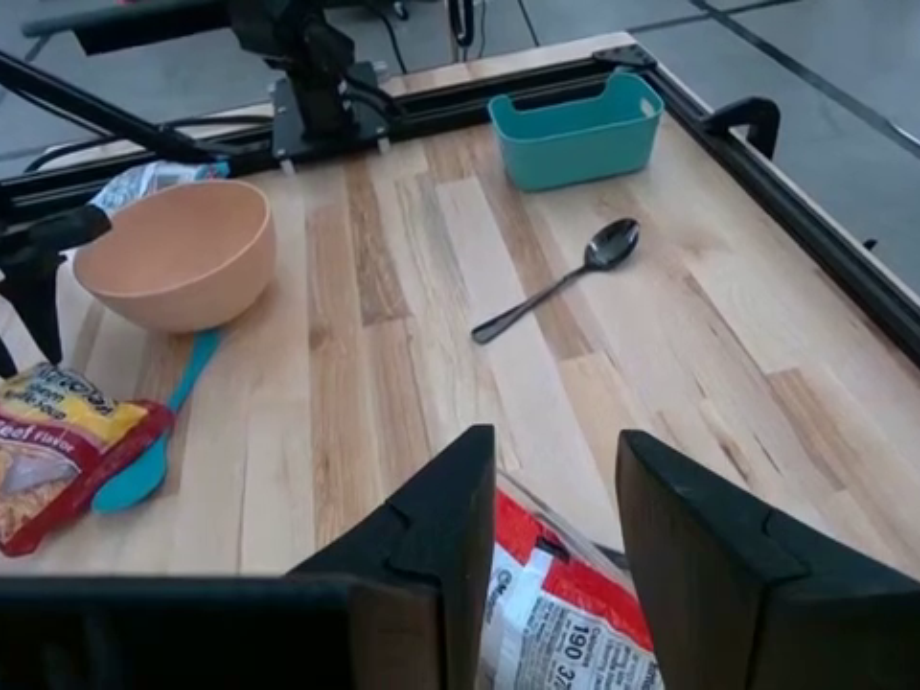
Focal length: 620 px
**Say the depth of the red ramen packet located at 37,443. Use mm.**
380 millimeters

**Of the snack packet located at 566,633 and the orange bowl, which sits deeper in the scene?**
the orange bowl

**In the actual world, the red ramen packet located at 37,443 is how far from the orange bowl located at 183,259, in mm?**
211 millimeters

